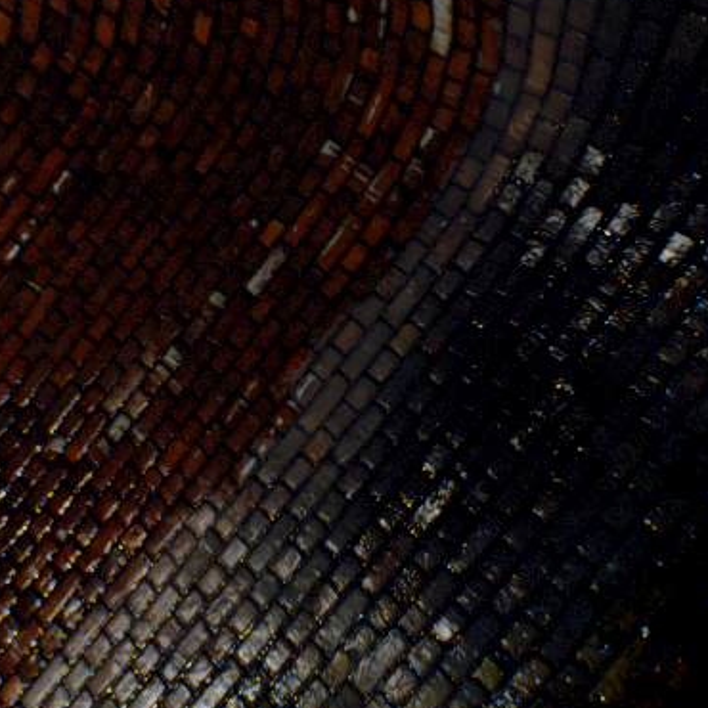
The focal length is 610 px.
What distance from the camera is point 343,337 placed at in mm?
2507

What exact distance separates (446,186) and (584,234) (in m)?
0.54

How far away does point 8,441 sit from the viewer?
2.76 meters

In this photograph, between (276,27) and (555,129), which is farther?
(276,27)

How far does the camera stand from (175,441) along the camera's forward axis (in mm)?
2625

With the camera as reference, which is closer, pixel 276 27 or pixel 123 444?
pixel 276 27

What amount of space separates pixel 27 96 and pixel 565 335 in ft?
8.16

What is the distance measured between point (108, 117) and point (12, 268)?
2.73ft

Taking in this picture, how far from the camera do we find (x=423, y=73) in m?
2.23

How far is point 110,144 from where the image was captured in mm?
2634

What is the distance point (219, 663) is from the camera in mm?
2494

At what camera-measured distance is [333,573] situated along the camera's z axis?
242 cm

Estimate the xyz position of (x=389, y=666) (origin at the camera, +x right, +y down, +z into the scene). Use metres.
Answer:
(0.11, 1.09, 2.34)

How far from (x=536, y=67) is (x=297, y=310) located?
1.27m

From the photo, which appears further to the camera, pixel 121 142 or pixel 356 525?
pixel 121 142

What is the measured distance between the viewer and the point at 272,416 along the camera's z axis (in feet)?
8.34

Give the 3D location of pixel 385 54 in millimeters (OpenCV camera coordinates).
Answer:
(121, -1166, 2269)

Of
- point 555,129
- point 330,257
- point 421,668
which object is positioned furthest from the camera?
point 330,257

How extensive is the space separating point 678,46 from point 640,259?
30.1 inches

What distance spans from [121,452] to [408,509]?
4.12 ft

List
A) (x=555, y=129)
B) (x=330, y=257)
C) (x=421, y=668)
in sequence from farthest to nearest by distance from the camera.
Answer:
(x=330, y=257) → (x=421, y=668) → (x=555, y=129)

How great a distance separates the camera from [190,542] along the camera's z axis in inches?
101

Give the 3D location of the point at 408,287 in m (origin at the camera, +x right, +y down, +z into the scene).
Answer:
(0.21, -0.27, 2.46)
